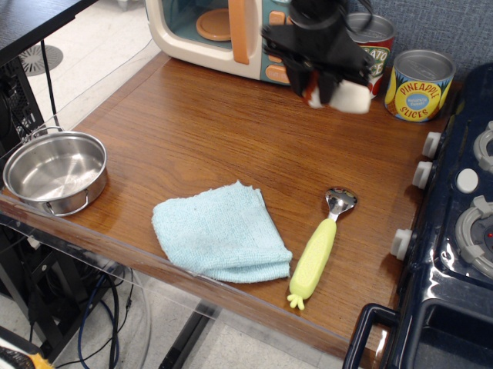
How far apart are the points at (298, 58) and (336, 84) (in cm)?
4.0
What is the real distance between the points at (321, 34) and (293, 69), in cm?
5.9
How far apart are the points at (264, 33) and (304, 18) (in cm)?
6.4
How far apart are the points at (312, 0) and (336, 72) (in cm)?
8.1
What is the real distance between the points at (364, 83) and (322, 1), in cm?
9.4
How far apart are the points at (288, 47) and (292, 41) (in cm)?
0.7
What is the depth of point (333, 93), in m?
0.42
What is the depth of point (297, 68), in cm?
41.4
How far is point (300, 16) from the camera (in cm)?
34.9
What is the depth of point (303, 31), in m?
0.36
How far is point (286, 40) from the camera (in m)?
0.40
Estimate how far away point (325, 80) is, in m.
0.41
